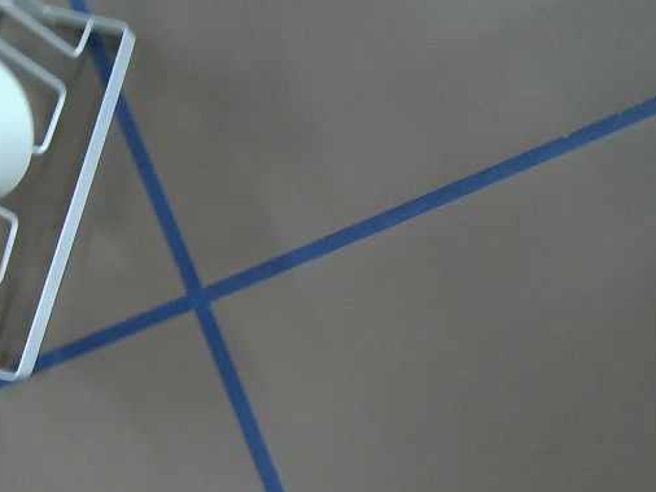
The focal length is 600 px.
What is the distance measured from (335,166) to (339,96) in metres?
0.04

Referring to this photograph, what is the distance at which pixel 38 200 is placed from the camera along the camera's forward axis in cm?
36.4

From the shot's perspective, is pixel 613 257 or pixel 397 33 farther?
pixel 397 33

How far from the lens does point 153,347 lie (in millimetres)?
349

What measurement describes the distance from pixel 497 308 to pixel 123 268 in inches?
8.61

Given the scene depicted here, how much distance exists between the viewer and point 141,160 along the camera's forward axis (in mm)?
366

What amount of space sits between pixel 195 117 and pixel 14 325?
0.17 metres

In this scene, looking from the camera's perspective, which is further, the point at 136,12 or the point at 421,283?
the point at 136,12

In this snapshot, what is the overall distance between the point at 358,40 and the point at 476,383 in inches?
8.39

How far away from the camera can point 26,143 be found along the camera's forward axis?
0.912 feet

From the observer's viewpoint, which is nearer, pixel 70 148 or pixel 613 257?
pixel 613 257

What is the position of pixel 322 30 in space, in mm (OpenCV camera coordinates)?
(-4, -131, 371)

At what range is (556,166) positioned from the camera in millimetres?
351

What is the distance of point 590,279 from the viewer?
341mm

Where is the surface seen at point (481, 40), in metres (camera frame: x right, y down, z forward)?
(0.091, -0.122, 0.364)

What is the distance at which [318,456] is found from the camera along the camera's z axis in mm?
335

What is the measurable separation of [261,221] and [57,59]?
16.7 centimetres

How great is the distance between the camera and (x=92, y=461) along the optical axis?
34.1 centimetres

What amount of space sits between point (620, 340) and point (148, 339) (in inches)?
10.50

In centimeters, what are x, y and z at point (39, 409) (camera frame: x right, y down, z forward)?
(-16.9, 9.6, 34.7)

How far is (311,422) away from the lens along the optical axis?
33.8 cm
